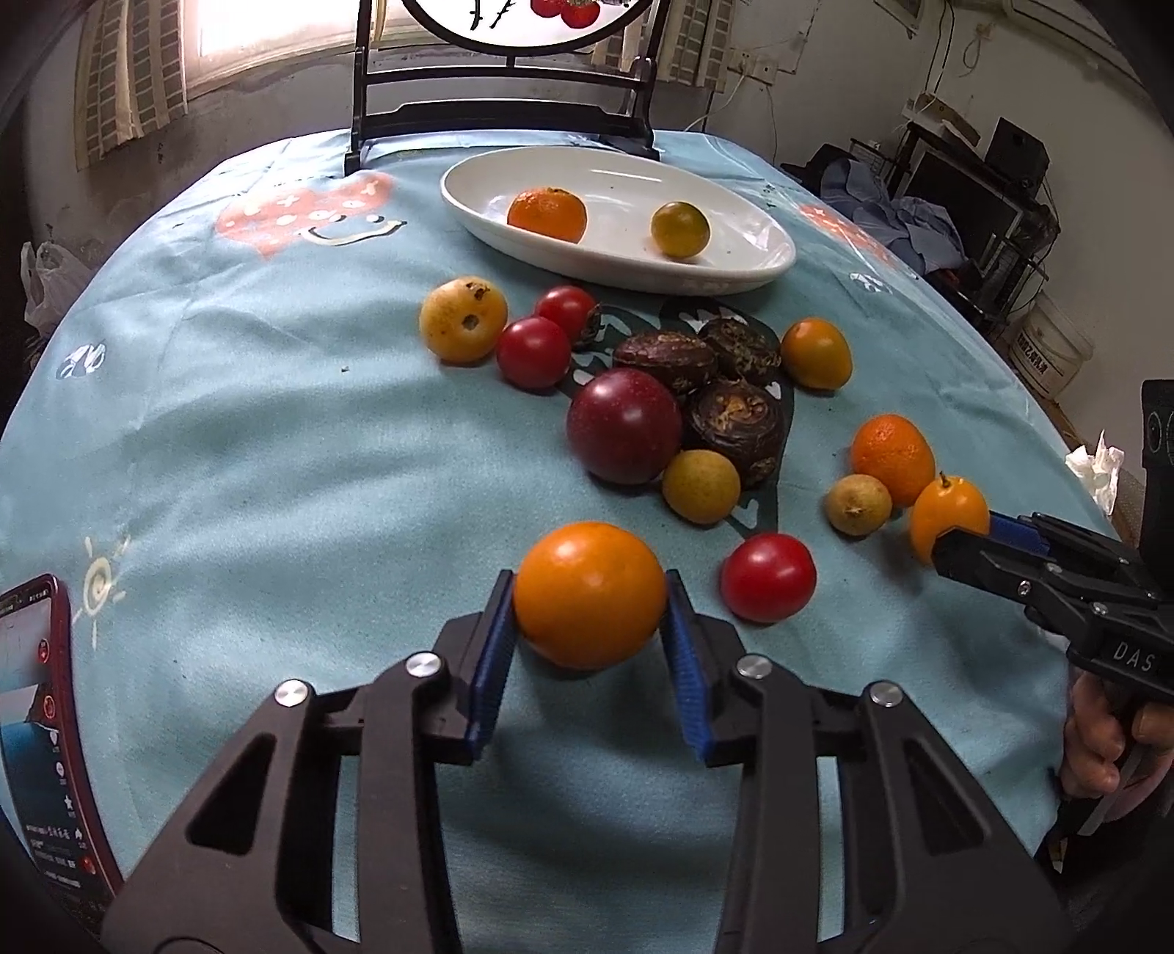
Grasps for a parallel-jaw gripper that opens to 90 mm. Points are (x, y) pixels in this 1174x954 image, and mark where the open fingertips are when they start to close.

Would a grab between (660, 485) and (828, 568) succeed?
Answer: No

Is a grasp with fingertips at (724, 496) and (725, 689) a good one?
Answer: No

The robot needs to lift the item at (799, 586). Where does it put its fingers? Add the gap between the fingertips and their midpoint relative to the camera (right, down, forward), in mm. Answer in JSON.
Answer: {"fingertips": [[688, 581], [817, 588]], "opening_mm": 50, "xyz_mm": [57, 40, 138]}

